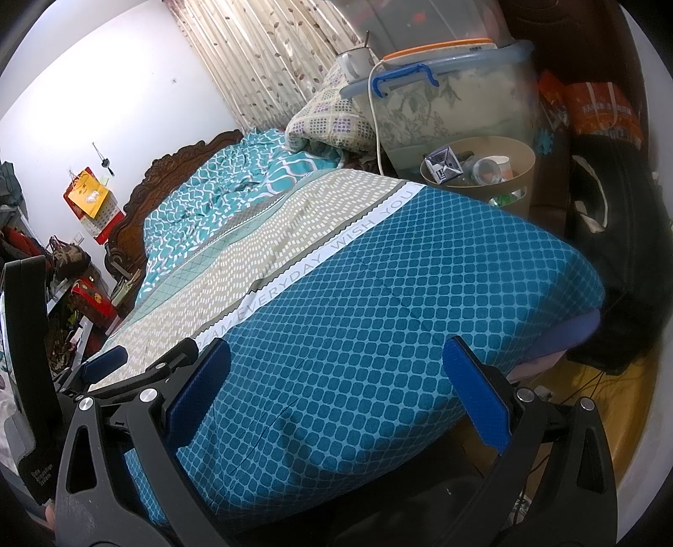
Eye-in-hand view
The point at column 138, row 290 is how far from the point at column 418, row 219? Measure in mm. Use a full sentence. A straight line from the point at column 418, row 219 to the point at column 138, row 290 would be 2158 mm long.
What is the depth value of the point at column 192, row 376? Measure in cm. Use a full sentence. The point at column 192, row 376 lies at roughly 7.8 cm from the camera.
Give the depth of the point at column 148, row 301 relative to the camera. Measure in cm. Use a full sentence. The depth of the point at column 148, row 301 is 64.9 cm.
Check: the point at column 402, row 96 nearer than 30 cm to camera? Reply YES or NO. NO
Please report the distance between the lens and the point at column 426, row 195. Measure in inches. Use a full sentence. Relative to the camera, the point at column 426, row 195 sits at a depth of 13.2 in.
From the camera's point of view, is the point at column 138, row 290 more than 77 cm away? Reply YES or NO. YES
